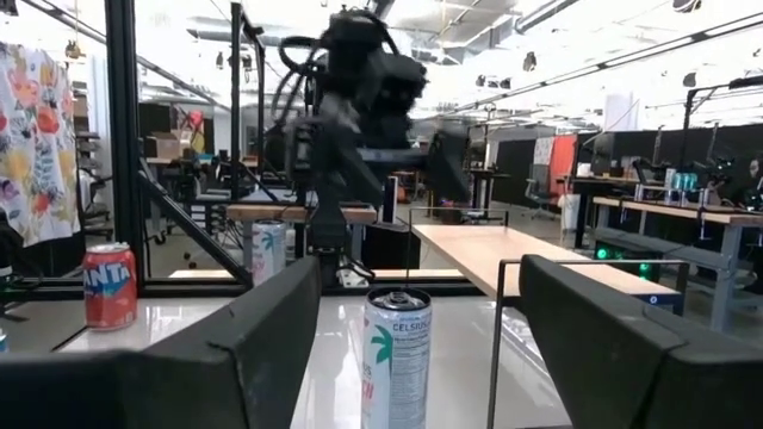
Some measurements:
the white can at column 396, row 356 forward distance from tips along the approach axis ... 14 cm.
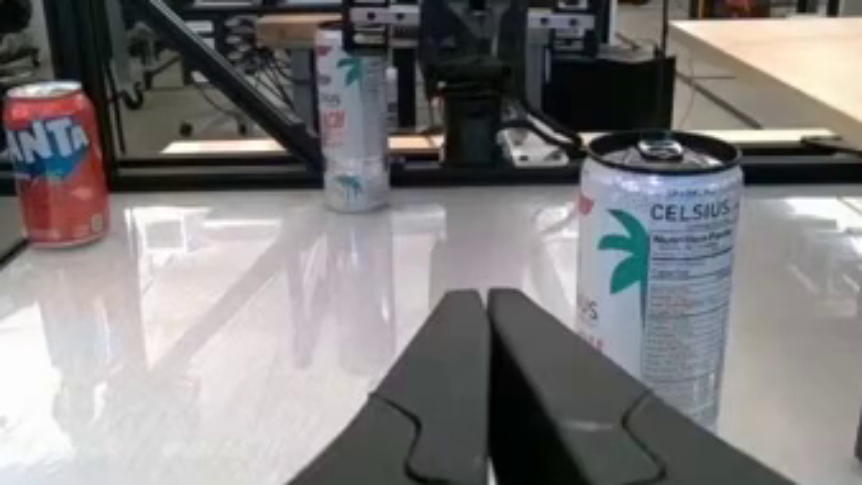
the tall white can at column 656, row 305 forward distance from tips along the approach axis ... 16 cm.
